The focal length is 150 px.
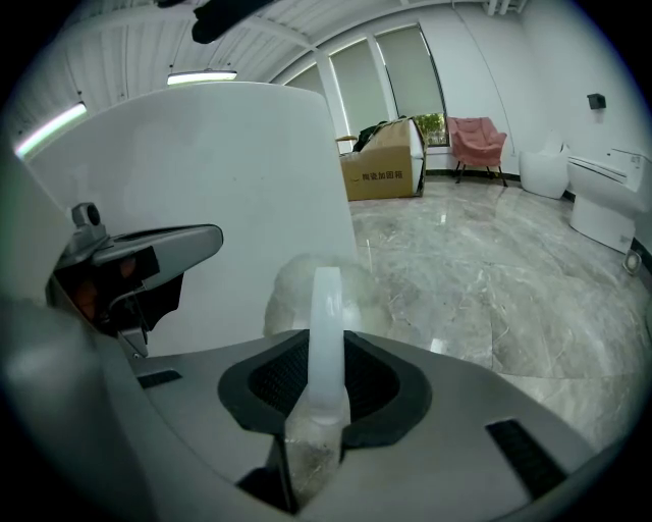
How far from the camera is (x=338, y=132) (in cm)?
238.1

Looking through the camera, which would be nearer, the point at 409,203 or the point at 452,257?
the point at 452,257

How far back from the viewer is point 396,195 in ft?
4.064

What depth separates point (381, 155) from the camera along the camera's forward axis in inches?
42.50

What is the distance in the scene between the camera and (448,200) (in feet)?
3.219

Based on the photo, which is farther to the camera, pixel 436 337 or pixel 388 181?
pixel 388 181

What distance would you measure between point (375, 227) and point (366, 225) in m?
0.069

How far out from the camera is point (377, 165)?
1156 millimetres

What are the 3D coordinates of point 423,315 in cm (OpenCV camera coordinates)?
(24.4, 15.4, 34.6)

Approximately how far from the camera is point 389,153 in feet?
3.387

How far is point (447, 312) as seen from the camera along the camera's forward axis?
327 mm

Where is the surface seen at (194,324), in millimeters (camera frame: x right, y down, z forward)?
(-206, 106, 180)

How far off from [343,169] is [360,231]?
863mm

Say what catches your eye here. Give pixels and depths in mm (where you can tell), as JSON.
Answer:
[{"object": "cardboard box", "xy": [386, 169], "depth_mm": 1134}, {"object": "pink chair", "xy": [480, 138]}]

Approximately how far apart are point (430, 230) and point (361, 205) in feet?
2.378

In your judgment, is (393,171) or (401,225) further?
(393,171)

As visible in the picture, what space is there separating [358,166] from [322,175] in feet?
3.761

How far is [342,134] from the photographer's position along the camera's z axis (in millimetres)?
2376
